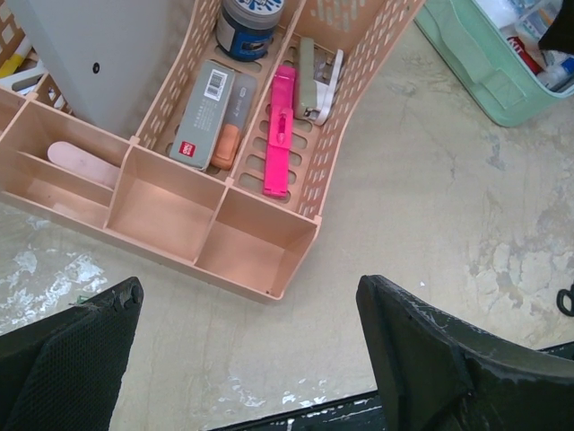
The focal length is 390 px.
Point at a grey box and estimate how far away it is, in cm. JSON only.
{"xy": [196, 136], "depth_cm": 34.5}
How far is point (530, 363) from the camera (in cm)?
6.9
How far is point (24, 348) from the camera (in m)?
0.081
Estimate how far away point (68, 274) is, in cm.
33.4
